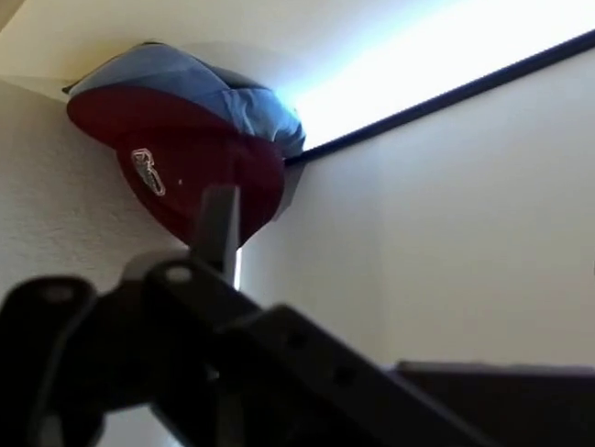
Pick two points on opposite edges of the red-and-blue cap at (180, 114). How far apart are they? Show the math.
Real size ≈ 25.9 cm
Edge pixels: (126, 51), (270, 219)
Size in the image = √((270 - 126)² + (219 - 51)²) = 221 px
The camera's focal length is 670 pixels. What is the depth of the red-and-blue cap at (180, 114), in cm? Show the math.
Distance from the camera = focal length · real size / size in the image = 670 · 25.9 / 221 = 78.5 cm
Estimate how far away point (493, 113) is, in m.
0.644
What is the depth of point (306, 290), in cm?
78.3
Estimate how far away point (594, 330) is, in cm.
50.4
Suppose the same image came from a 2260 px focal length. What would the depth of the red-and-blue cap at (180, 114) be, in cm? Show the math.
Distance from the camera = focal length · real size / size in the image = 2260 · 25.9 / 221 = 264.9 cm
